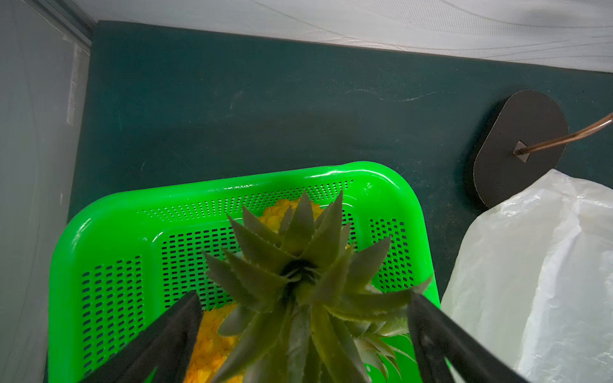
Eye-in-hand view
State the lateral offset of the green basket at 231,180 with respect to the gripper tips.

That's 7.4 cm to the left.

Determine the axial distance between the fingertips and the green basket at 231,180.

Roughly 14.1 cm.

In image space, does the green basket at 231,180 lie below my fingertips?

No.

